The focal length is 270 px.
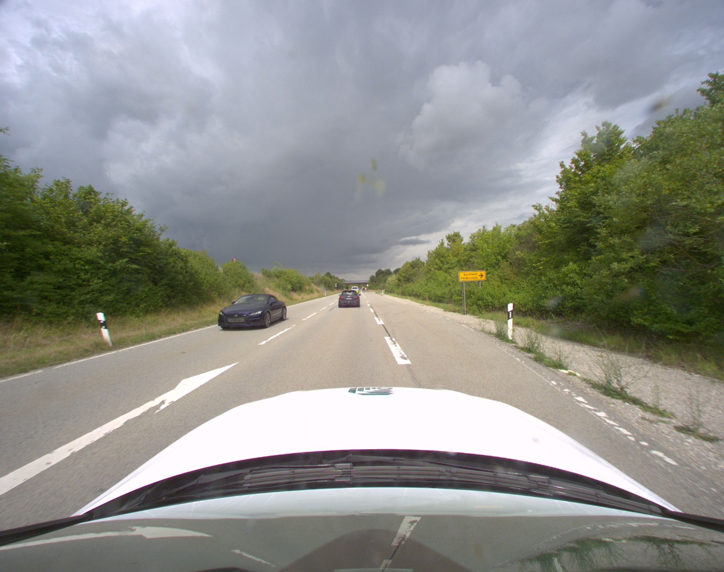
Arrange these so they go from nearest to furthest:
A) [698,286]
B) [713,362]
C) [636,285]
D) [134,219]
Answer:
[713,362] < [698,286] < [636,285] < [134,219]

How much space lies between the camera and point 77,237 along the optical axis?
11264mm

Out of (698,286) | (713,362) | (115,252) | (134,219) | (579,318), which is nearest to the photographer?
(713,362)

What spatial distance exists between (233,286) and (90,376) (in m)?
23.4

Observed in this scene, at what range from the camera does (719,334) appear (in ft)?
17.7

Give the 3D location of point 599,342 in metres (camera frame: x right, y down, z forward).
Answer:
(6.54, 1.62, 7.64)

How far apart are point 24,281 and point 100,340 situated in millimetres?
3864

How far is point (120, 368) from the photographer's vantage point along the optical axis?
559cm

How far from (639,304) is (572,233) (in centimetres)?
448

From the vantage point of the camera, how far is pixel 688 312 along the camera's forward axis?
6128mm

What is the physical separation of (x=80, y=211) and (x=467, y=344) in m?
16.7

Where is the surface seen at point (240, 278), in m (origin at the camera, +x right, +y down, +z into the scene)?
(-13.72, -0.65, 29.35)

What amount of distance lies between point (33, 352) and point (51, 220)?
783 centimetres

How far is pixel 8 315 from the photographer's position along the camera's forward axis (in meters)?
8.86

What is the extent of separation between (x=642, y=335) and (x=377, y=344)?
23.0 ft

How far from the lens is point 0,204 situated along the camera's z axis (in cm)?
868

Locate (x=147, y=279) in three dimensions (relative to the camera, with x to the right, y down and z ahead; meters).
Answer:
(-11.75, -0.23, 14.51)

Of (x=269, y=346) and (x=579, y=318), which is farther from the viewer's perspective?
(x=579, y=318)

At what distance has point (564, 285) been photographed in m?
11.1

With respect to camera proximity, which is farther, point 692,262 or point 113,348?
point 113,348

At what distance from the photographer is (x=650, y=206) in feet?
21.9

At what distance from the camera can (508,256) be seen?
1821 centimetres
